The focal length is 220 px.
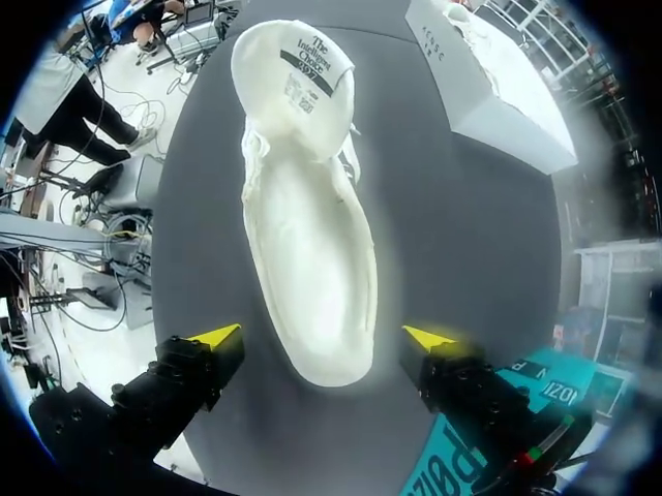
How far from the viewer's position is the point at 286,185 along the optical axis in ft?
0.429

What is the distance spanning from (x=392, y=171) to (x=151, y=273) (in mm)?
316

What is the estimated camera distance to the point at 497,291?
229mm

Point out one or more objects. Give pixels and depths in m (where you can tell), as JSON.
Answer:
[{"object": "white shoebox", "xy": [486, 84]}, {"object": "shoe", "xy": [311, 238], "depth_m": 0.138}]

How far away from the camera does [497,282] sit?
0.230 m

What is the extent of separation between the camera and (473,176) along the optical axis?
234mm

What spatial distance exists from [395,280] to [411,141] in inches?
6.71

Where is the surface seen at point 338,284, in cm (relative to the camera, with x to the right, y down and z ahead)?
(0.9, 2.2, 13.6)

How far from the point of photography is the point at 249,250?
0.215 m

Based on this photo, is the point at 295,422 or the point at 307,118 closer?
the point at 307,118

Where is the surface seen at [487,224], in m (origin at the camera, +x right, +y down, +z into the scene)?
(0.220, -0.033, 0.232)

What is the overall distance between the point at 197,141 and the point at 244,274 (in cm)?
18.1

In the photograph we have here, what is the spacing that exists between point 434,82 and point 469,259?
0.283 meters

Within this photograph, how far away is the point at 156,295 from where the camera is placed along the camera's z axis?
20.6 centimetres

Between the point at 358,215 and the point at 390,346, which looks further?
the point at 390,346

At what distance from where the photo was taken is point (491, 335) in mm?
226

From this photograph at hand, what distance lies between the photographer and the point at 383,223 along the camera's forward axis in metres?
0.224

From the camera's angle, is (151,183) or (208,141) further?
(151,183)
